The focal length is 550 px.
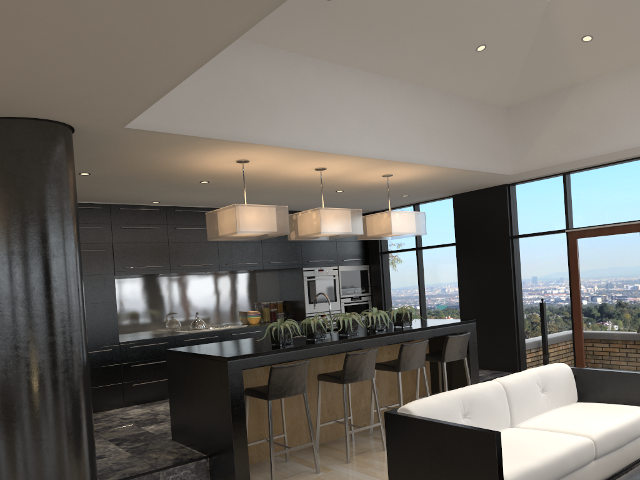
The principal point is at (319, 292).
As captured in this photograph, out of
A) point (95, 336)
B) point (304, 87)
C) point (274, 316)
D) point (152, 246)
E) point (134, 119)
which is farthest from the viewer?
point (274, 316)

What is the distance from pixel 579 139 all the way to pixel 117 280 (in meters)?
5.94

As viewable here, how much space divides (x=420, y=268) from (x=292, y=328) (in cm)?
425

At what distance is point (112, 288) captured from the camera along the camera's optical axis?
22.1 feet

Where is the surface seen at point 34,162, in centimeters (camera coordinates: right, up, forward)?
(-179, 82, 347)

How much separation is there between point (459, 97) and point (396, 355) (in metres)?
2.94

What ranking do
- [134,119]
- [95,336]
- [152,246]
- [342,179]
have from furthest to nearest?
[152,246] → [95,336] → [342,179] → [134,119]

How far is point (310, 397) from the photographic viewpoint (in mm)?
5404

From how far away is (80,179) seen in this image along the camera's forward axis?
5.29m

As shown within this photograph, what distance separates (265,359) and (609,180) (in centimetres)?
462

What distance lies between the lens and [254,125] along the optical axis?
14.5ft

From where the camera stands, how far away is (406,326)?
5.82 m

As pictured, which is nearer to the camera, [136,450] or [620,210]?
[136,450]

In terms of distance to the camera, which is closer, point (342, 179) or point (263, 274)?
point (342, 179)

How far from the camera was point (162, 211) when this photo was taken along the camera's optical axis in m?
7.16

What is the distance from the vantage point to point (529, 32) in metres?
5.24

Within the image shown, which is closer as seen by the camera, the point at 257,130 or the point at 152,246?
the point at 257,130

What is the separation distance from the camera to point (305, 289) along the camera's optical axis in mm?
8559

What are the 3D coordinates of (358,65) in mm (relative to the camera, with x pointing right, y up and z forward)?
(355, 2100, 5092)

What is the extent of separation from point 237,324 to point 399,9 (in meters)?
4.87

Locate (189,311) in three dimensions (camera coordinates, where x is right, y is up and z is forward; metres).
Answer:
(-1.92, -0.27, 8.08)

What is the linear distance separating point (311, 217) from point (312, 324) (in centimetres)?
105

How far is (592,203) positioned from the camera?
6.52m
